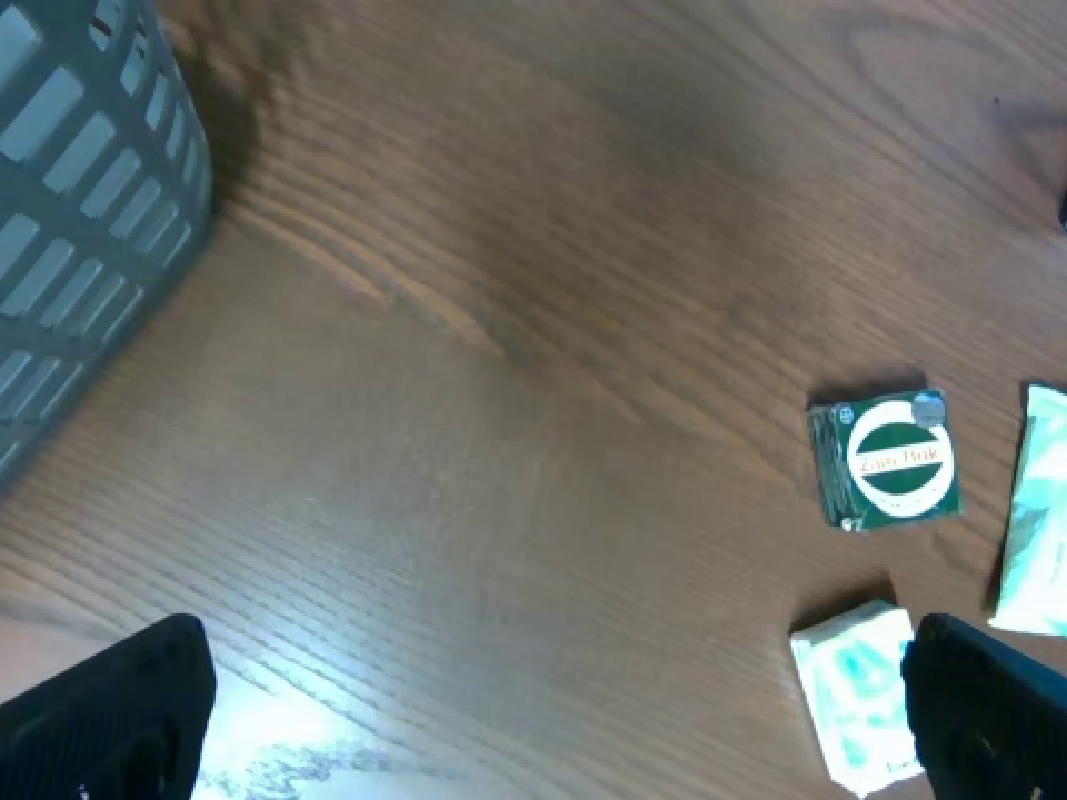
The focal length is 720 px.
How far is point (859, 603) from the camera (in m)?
0.363
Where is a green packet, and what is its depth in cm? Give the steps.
Position in the image: (885, 456)
Edge pixels: (819, 472), (953, 449)
Span in the image = √((953 − 819)² + (472 − 449)²) = 136 px
Real span ≈ 6.4 cm
Distance = focal length × real span ÷ span in the image = 720 × 6.4 ÷ 136 = 33.9 cm
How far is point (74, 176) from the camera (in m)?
0.207
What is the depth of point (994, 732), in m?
0.074
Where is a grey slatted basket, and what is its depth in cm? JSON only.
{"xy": [25, 156], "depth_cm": 18.3}
